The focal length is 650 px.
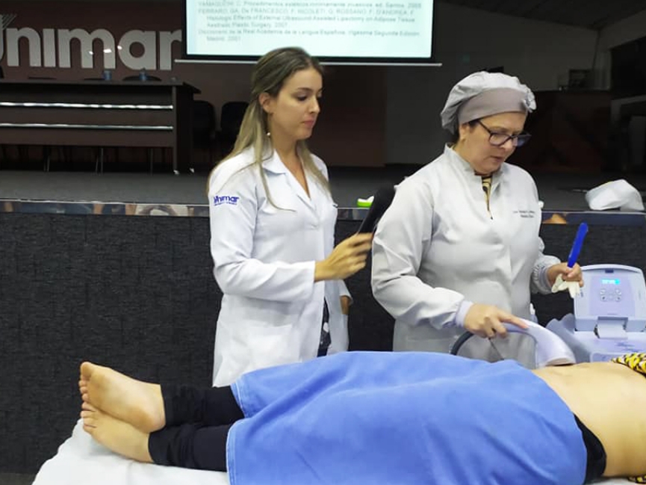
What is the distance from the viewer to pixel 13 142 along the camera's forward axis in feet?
17.6

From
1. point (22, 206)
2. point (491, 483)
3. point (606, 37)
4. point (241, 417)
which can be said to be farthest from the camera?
point (606, 37)

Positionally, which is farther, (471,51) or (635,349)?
(471,51)

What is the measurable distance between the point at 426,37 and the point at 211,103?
3876 mm

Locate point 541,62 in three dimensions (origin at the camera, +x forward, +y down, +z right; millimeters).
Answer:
(9066, -2498, 3033)

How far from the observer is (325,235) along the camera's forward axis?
5.60 ft

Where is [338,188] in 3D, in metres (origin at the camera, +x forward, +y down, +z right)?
(3.64, -0.30, 0.09)

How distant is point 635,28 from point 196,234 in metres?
8.04

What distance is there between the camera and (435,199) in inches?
61.9

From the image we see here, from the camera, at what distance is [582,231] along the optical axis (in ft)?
4.67

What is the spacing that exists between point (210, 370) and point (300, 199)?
929mm

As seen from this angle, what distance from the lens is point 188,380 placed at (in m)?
2.28

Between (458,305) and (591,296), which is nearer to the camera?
(458,305)

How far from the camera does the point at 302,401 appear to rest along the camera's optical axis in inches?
46.7

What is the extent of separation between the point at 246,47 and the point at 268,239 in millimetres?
3427

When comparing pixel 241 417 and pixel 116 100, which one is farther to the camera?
pixel 116 100

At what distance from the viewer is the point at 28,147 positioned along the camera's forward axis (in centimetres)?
720

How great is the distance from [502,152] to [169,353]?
1.35m

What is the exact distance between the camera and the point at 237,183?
59.9 inches

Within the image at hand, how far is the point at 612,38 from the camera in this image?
8782mm

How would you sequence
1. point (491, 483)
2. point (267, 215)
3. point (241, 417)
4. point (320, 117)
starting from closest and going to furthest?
point (491, 483)
point (241, 417)
point (267, 215)
point (320, 117)

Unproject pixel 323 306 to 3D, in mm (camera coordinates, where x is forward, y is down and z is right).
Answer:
(1677, 165, 0)

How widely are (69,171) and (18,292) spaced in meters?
3.85
